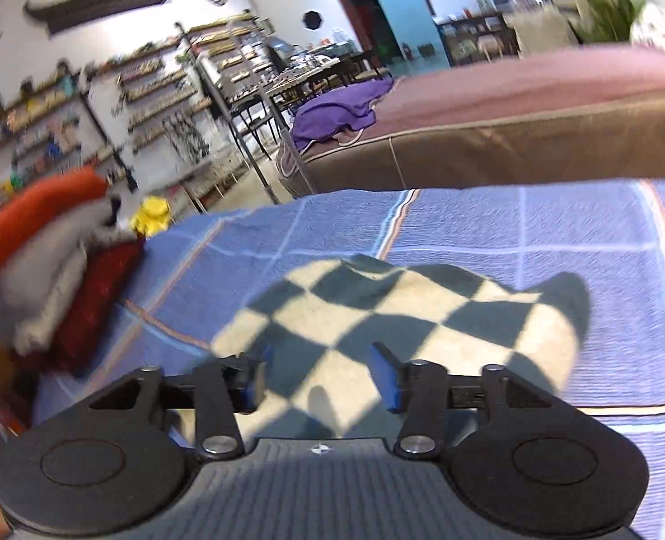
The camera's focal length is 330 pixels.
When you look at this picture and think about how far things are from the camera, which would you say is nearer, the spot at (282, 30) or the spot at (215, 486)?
spot at (215, 486)
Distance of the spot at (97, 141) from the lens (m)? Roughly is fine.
2.2
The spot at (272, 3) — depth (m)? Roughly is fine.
3.8
